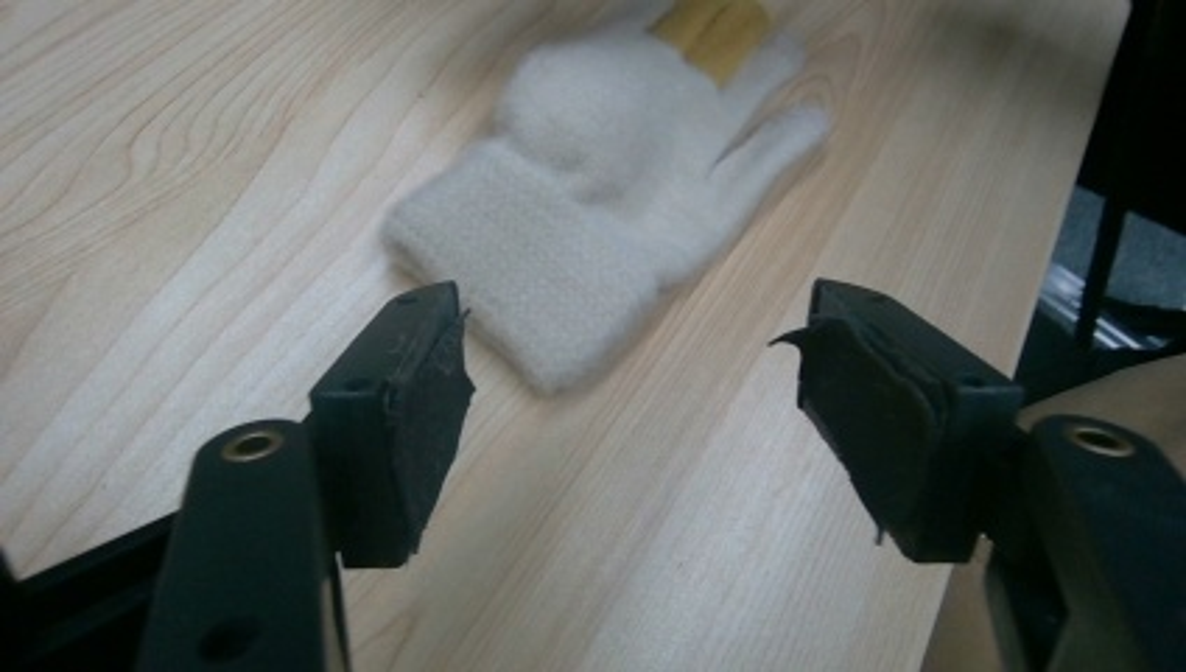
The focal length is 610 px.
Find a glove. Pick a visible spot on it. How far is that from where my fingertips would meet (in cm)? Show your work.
Where the fingertips would meet: at (620, 309), depth ≈ 10.8 cm
Glove: at (586, 205), depth ≈ 19.5 cm
Ahead = object depth − fingertip depth = 19.5 − 10.8 = 8.7 cm
Right of the fingertips ≈ -0.7 cm
Down from the fingertips ≈ -3.7 cm
Straight-line distance = √(ahead² + right² + down²) = √(8.7² + (-0.7)² + (-3.7)²) = 9.5 cm
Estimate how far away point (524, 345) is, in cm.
17.7
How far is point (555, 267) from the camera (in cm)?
18.4
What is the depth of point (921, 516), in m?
0.076
